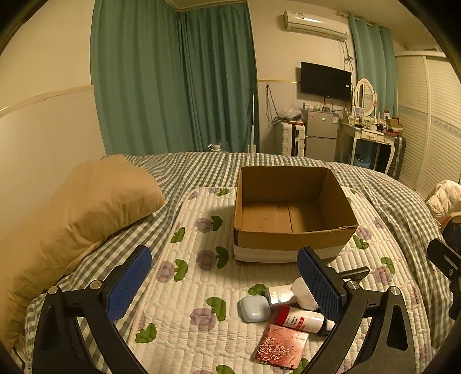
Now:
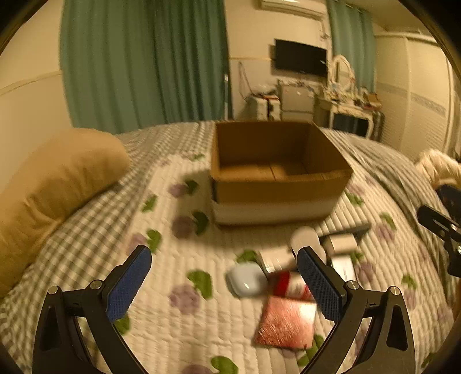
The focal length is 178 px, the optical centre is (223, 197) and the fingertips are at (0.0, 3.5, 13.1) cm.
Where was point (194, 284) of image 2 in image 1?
[211, 308]
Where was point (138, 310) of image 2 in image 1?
[163, 324]
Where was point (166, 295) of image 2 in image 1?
[187, 315]
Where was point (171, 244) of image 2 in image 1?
[195, 274]
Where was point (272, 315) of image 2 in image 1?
[270, 339]
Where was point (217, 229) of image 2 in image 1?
[236, 264]
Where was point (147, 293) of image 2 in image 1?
[172, 311]
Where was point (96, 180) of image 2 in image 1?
[133, 214]
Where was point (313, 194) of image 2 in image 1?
[319, 244]
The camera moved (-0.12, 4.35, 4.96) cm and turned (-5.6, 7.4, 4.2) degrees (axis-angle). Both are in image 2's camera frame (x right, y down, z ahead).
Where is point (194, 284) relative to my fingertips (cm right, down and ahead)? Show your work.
In image 1: (211, 308)
Lens distortion: too large to triangulate
Depth ≈ 21.2 cm
Right of the camera ≈ -3.8 cm
Down from the camera ≈ 11.5 cm
From the fingertips = (right, down, depth) - fingertips = (-3.8, 11.5, 21.2) - (0.0, 3.5, 13.1) = (-3.8, 8.0, 8.1) cm
If I closed now, would that point be between the fingertips? no
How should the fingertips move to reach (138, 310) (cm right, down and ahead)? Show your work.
In image 1: (163, 324)
Lens distortion: too large to triangulate
Depth ≈ 17.1 cm
Right of the camera ≈ -10.6 cm
Down from the camera ≈ 14.2 cm
From the fingertips = (right, down, depth) - fingertips = (-10.6, 14.2, 17.1) - (0.0, 3.5, 13.1) = (-10.6, 10.7, 4.0) cm
If I closed now, would that point be between the fingertips? no
